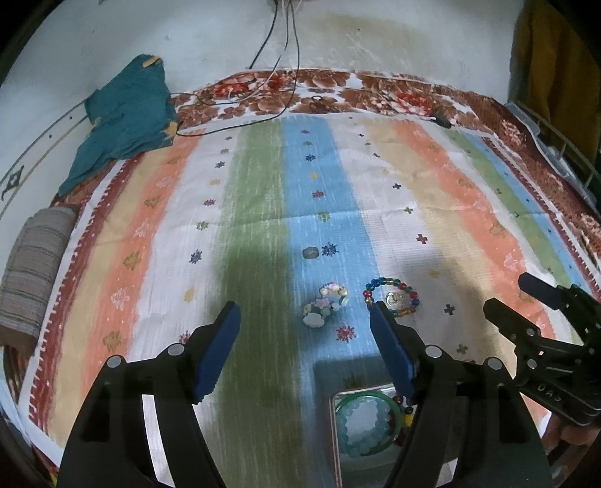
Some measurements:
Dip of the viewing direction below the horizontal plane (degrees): 53
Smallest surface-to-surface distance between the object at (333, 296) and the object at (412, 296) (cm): 2.1
